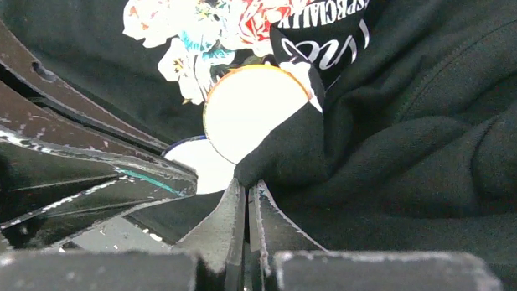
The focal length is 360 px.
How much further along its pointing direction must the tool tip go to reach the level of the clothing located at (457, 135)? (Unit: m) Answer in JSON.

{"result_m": 0.025}

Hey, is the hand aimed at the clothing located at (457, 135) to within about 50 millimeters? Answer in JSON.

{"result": false}

